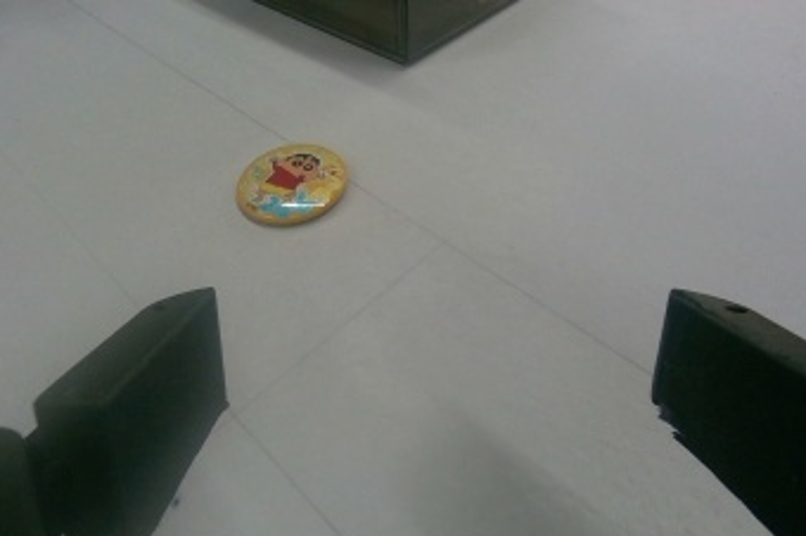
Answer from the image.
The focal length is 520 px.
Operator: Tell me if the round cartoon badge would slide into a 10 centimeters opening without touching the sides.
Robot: Yes.
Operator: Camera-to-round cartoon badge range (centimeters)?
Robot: About 20.0 centimeters from the camera.
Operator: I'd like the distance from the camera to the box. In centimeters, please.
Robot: It's about 24.9 centimeters away.
